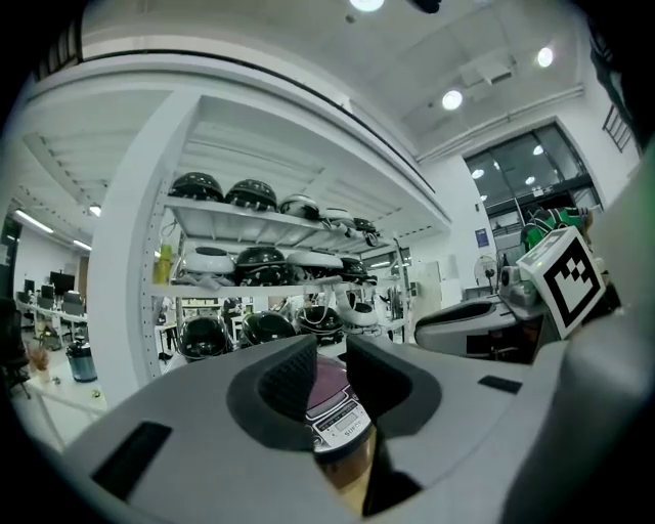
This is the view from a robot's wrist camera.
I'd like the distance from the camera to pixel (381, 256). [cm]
572.5

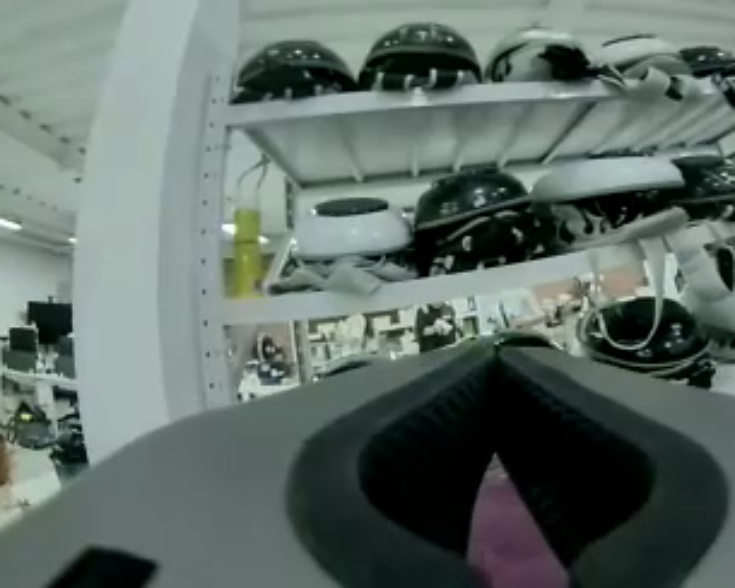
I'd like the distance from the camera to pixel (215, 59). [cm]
79.0

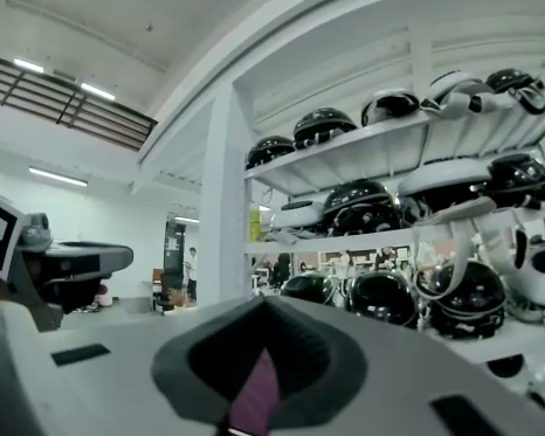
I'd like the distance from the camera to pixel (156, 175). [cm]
255.4

